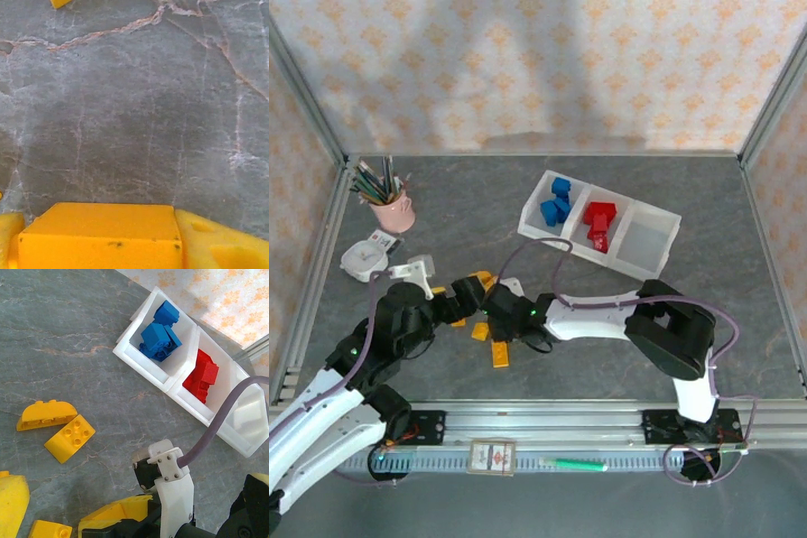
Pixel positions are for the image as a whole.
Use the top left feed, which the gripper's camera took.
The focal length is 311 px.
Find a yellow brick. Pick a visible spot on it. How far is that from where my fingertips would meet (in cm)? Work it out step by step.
Where the fingertips would meet: pixel (97, 228), depth ~ 9.3 cm
Yellow brick: pixel (97, 228), depth ~ 7.9 cm
Ahead = object depth - fingertip depth = 7.9 - 9.3 = -1.4 cm
Right of the fingertips ~ 0.0 cm
Down from the fingertips ~ -0.5 cm
Distance = sqrt(ahead**2 + right**2 + down**2) = sqrt((-1.4)**2 + 0.0**2 + (-0.5)**2) = 1.5 cm
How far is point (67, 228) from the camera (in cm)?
7.9
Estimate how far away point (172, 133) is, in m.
0.099
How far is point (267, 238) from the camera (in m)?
0.092
